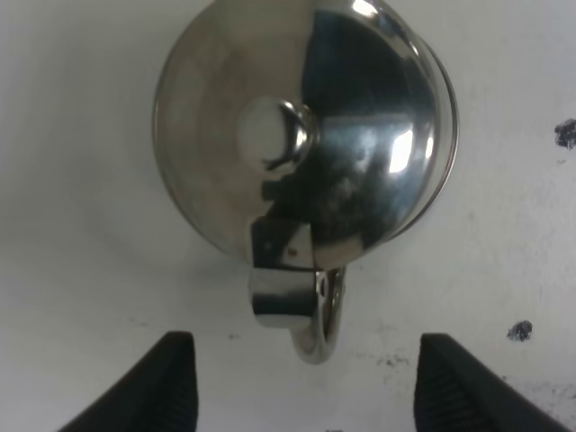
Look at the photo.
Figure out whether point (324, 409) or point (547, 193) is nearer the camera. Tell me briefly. Weighing point (547, 193) against point (324, 409) for camera distance, the nearer is point (547, 193).
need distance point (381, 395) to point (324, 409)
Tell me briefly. Point (381, 395) and point (324, 409) sit about 2.7 centimetres from each other.
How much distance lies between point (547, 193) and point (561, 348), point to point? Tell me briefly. distance from point (547, 193) to point (561, 348) is roughly 6.4 centimetres
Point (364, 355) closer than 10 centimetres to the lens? No
